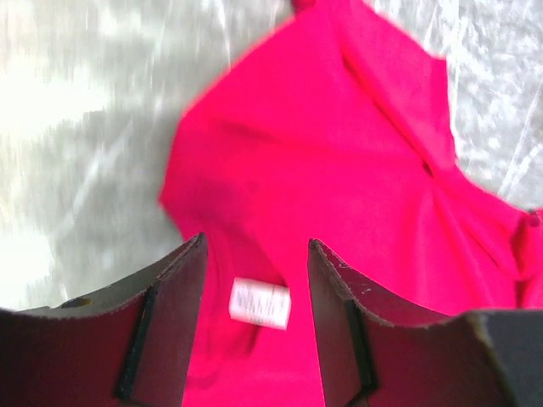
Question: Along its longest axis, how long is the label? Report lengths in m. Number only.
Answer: 0.045

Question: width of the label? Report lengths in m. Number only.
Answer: 0.031

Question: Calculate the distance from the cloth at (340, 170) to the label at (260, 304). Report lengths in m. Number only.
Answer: 0.120

